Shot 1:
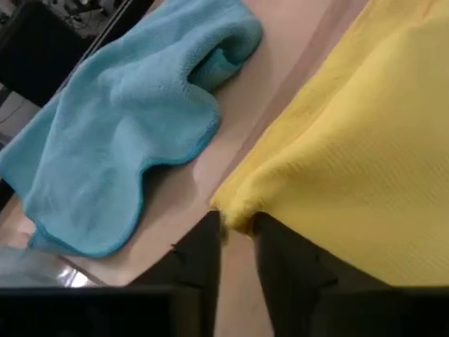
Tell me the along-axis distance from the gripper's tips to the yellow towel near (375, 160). About 15 mm along the axis.
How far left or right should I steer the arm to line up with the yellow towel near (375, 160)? For the yellow towel near (375, 160): 54 mm to the right.
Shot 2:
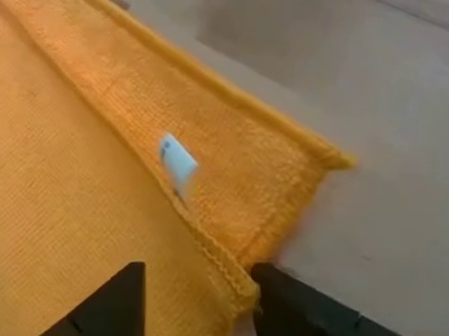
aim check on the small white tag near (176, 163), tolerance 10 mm no
